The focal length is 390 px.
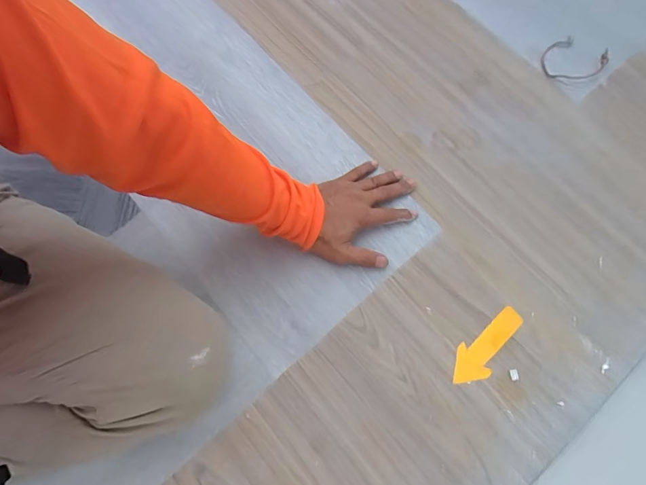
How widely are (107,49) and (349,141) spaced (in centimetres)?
36.5

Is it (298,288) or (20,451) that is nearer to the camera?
(20,451)

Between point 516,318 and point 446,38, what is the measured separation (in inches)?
17.71

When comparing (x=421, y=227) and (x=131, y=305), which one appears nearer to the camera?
(x=131, y=305)

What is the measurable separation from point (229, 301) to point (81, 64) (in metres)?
0.338

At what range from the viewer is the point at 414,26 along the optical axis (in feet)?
2.124

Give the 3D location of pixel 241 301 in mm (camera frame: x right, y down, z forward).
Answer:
(-110, 80, 524)

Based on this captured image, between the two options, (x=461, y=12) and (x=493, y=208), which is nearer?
(x=493, y=208)

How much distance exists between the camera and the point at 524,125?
592 mm

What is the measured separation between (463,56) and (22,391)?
0.717m

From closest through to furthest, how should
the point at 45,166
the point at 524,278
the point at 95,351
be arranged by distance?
1. the point at 95,351
2. the point at 524,278
3. the point at 45,166

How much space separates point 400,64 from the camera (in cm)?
62.9

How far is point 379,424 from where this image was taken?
48.0cm

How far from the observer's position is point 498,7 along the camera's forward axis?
738 millimetres

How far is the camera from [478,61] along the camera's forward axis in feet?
2.028

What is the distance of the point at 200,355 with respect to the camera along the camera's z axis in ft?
1.258

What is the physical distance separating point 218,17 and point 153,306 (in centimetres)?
49.6

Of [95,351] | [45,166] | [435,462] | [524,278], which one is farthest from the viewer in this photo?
[45,166]

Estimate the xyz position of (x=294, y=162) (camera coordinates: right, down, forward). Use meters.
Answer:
(-0.043, -0.120, 0.582)

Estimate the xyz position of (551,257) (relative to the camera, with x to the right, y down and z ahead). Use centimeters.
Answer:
(31.3, 2.0, 53.5)

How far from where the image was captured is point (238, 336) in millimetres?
512

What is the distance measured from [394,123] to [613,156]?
323 mm

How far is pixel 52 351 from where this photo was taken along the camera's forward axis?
360 mm
